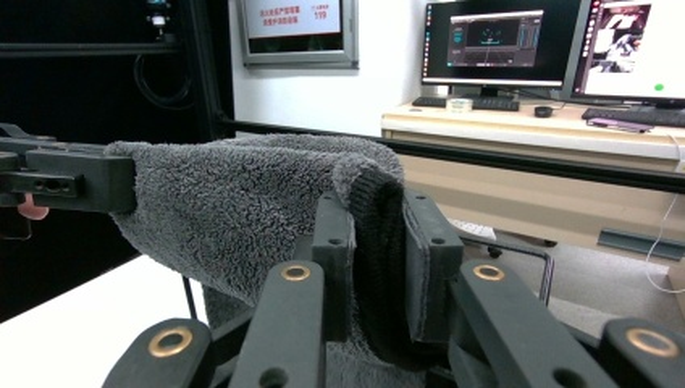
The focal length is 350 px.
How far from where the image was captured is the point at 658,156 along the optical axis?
3.287ft

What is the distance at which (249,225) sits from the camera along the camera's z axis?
124mm

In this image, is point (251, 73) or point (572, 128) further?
point (251, 73)

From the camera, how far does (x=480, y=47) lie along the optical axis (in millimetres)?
1550

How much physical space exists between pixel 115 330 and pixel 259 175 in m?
0.549

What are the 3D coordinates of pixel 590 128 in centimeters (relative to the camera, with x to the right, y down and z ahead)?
(79.8, -20.9, 111.8)

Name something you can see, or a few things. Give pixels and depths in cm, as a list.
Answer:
- towel (243, 201): 12.5 cm

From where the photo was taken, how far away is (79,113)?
1278 mm

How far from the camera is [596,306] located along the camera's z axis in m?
1.405

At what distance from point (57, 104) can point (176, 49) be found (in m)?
0.482

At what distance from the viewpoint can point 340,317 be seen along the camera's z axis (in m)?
0.076

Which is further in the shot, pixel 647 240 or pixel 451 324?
pixel 647 240

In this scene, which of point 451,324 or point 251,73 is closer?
point 451,324

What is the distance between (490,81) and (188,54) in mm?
1317

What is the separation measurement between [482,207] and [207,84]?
125.6 centimetres

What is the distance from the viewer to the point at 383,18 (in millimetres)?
1383

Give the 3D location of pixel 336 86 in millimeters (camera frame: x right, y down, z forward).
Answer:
(-21, -460, 1508)

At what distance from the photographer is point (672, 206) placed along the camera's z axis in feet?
3.406
